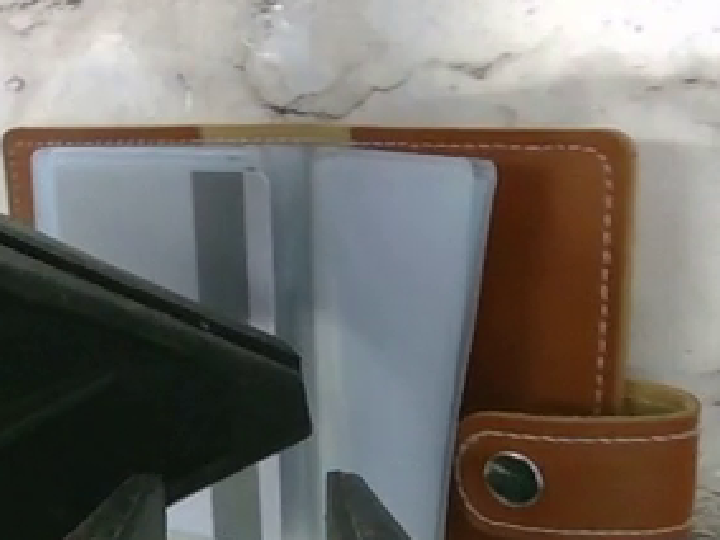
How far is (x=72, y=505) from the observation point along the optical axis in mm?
145

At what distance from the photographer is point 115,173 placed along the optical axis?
219 millimetres

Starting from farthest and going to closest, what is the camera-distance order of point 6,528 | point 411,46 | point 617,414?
point 411,46, point 617,414, point 6,528

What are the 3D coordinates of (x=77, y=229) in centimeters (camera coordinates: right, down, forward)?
(-6.5, -0.9, 22.7)

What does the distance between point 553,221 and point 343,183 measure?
0.141 ft

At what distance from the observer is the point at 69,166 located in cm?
22.5

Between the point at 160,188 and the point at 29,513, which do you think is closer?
the point at 29,513

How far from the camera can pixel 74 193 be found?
0.23 metres

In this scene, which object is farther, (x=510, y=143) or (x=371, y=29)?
(x=371, y=29)

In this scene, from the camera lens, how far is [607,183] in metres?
0.16

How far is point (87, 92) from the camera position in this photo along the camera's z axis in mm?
237

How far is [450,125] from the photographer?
20.1 centimetres

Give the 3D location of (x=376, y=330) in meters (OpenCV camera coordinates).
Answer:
(0.003, 0.011, 0.183)

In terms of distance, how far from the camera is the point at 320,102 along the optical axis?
212 mm

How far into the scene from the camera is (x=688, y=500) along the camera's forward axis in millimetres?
159

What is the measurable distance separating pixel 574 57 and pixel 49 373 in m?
0.11

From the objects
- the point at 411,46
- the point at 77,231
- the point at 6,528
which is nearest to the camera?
the point at 6,528

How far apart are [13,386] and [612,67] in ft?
0.39

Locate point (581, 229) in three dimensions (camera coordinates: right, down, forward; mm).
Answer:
(35, -6, 162)

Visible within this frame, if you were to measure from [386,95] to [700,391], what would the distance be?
0.08 metres

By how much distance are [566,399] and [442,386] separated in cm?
2.0
